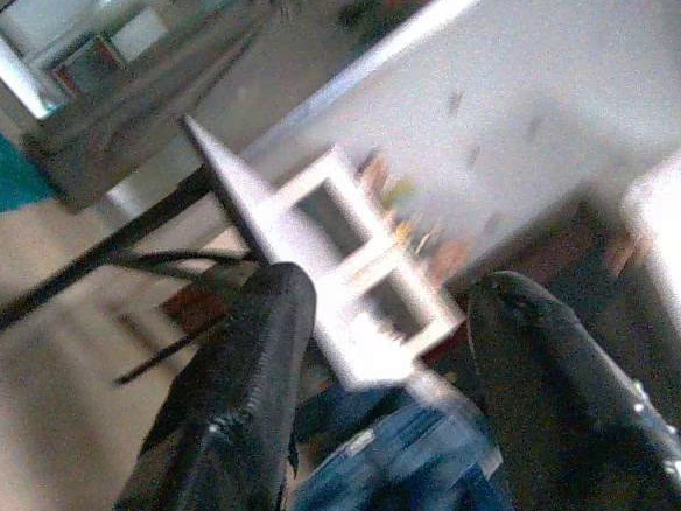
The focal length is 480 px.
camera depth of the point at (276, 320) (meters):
0.076
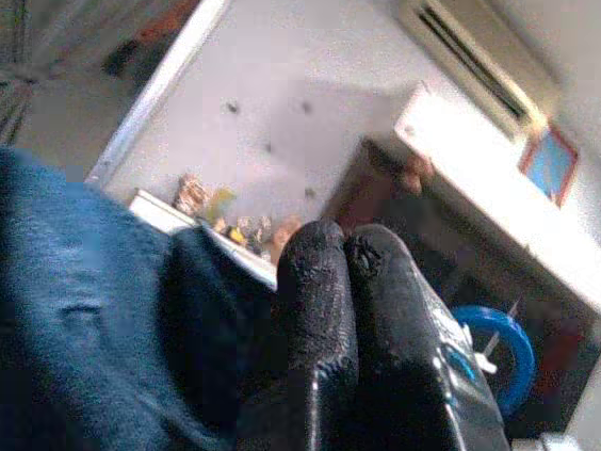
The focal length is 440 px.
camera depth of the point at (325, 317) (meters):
0.061
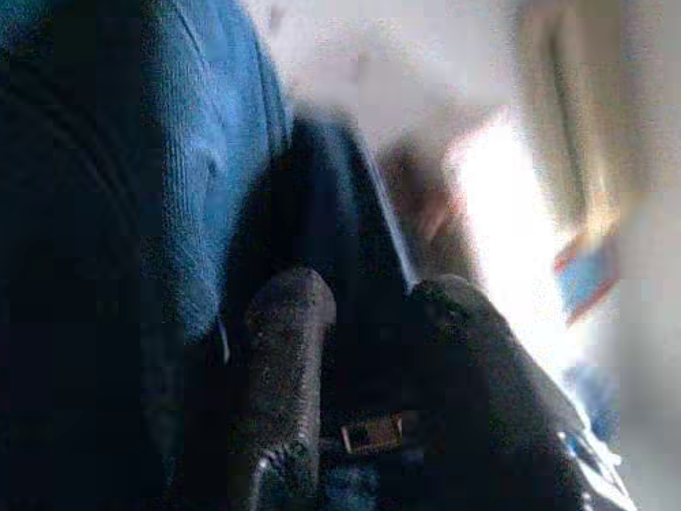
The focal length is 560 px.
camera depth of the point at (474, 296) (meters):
0.089
